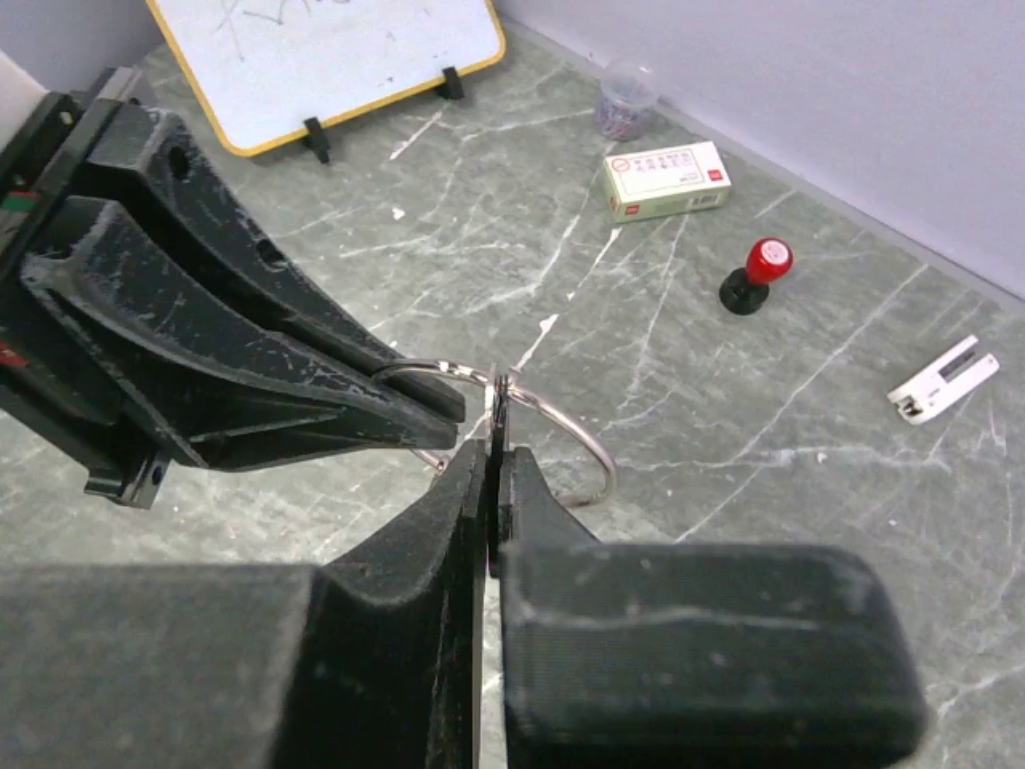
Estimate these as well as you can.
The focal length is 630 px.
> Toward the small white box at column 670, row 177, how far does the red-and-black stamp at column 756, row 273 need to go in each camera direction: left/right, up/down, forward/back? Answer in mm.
61 left; 100 up; 55 forward
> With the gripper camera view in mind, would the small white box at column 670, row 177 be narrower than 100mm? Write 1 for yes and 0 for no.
1
